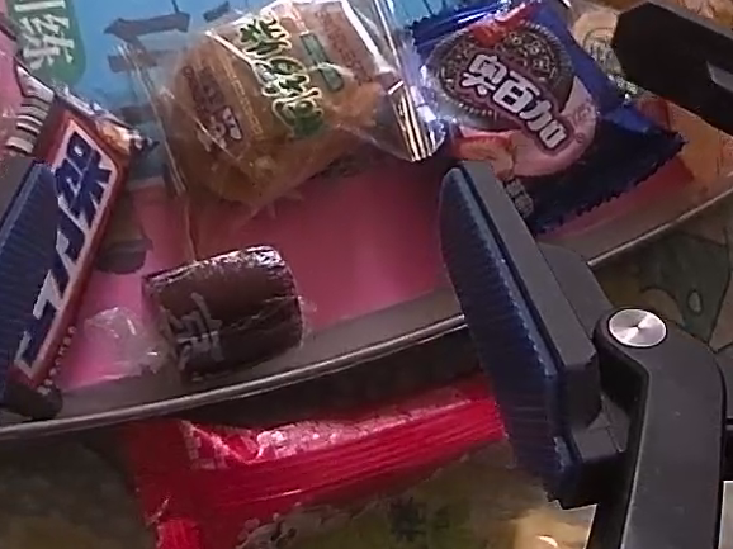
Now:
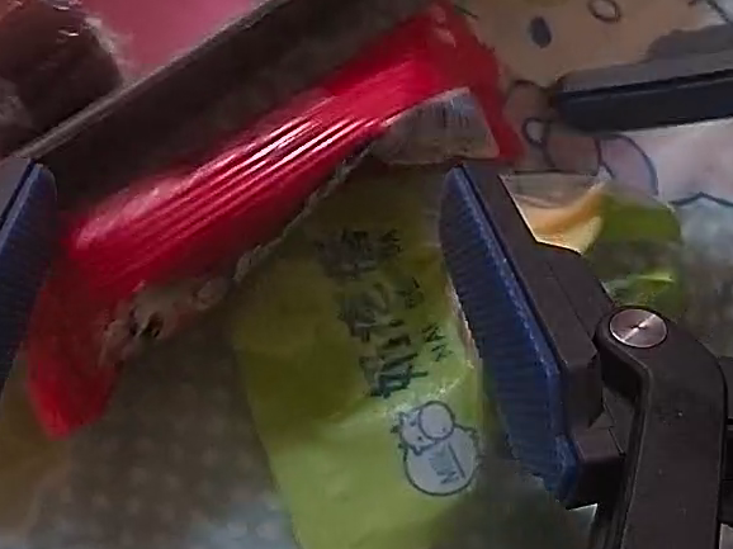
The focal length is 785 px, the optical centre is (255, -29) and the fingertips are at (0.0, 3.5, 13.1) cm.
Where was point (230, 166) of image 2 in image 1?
[381, 445]
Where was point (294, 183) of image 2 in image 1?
[423, 462]
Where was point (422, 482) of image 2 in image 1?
out of view
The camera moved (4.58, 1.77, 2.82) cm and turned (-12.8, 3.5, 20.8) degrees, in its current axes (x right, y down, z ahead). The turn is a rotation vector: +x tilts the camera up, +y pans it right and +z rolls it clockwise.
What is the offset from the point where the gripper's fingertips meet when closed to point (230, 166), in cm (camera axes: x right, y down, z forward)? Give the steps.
Match in image 1: (381, 445)
Lens distortion: too large to triangulate
Depth ≈ 12.4 cm
Right of the camera = (x − centre x) × depth ÷ focal length = (230 − 255) × 12.4 ÷ 785 = -0.4 cm
Down from the camera = (y − centre y) × depth ÷ focal length = (166 − (-29)) × 12.4 ÷ 785 = 3.1 cm
From the fingertips = (right, down, depth) − fingertips = (-0.4, 3.1, 12.4) − (0.0, 3.5, 13.1) = (-0.4, -0.4, -0.7) cm
Between the fingers? yes
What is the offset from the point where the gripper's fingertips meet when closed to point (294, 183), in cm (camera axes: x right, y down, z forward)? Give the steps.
Match in image 1: (423, 462)
Lens distortion: too large to triangulate
Depth ≈ 12.5 cm
Right of the camera = (x − centre x) × depth ÷ focal length = (294 − 255) × 12.5 ÷ 785 = 0.6 cm
Down from the camera = (y − centre y) × depth ÷ focal length = (183 − (-29)) × 12.5 ÷ 785 = 3.4 cm
From the fingertips = (right, down, depth) − fingertips = (0.6, 3.4, 12.5) − (0.0, 3.5, 13.1) = (0.6, -0.1, -0.6) cm
Between the fingers? yes
